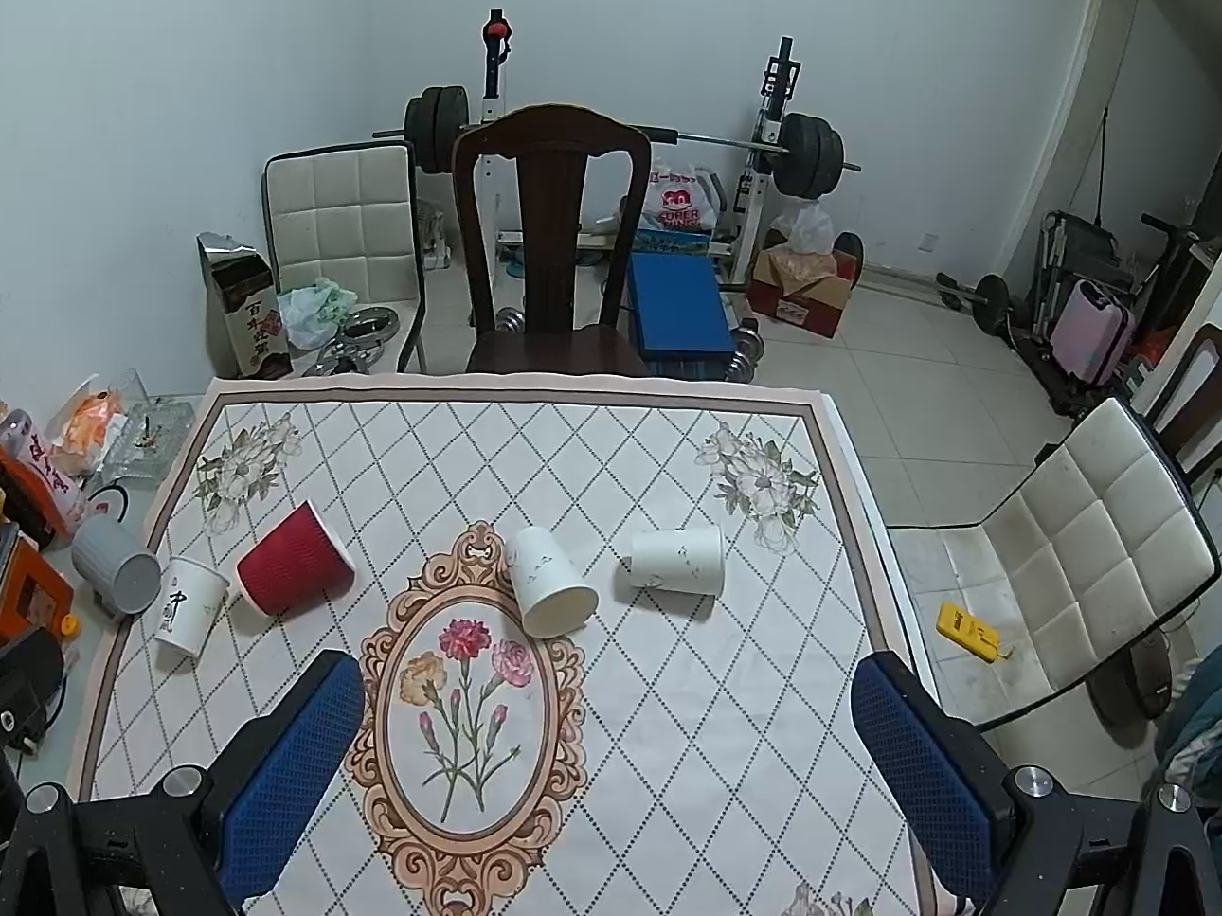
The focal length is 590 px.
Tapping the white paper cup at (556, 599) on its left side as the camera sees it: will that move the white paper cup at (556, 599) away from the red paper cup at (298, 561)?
Yes.

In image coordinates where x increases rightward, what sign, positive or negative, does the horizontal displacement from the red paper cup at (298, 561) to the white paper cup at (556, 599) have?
Positive.

